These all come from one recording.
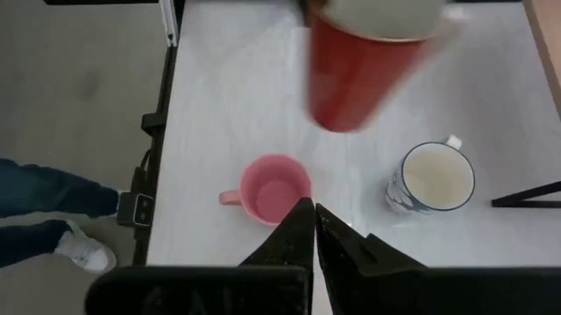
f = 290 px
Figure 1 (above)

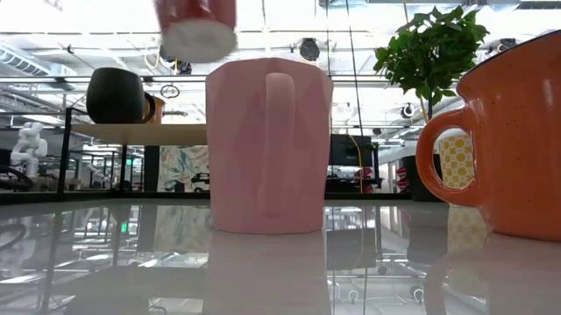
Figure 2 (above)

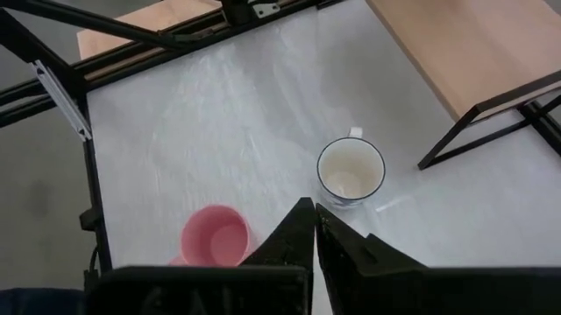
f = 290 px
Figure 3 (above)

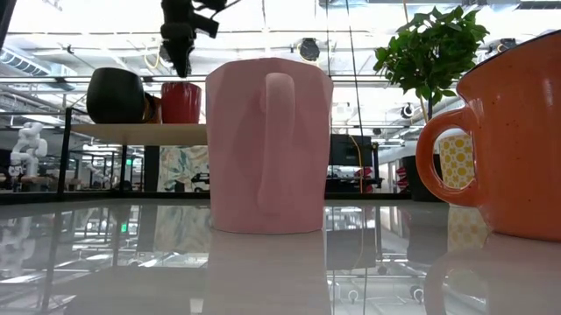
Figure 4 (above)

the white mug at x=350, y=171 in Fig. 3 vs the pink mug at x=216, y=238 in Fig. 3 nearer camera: the white mug
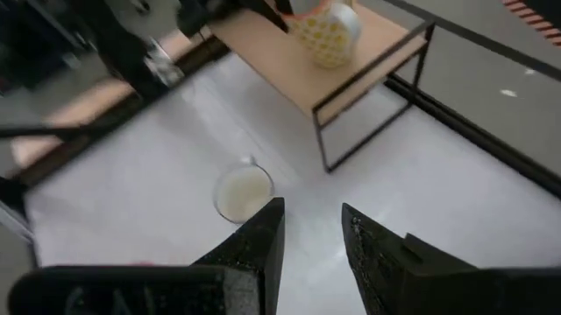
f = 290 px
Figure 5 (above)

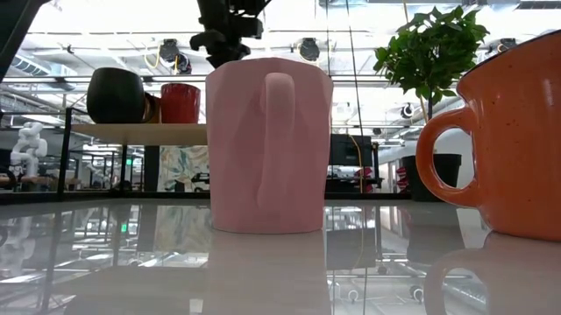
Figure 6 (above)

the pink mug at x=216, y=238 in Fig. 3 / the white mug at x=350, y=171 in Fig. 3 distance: 224 millimetres
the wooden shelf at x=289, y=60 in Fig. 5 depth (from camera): 425 millimetres
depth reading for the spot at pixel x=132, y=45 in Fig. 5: 550 millimetres
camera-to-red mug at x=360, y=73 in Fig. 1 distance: 202 millimetres
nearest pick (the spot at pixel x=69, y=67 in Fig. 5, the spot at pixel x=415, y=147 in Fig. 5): the spot at pixel x=415, y=147 in Fig. 5
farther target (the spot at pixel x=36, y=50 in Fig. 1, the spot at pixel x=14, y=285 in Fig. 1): the spot at pixel x=36, y=50 in Fig. 1
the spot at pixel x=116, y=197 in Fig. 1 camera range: 1117 millimetres
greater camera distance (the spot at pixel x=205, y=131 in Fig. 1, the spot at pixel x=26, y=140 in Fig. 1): the spot at pixel x=26, y=140 in Fig. 1
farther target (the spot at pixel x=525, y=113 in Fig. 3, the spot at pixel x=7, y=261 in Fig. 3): the spot at pixel x=7, y=261 in Fig. 3
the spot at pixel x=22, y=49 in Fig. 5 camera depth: 2155 millimetres
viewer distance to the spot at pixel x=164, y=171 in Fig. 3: 500 millimetres
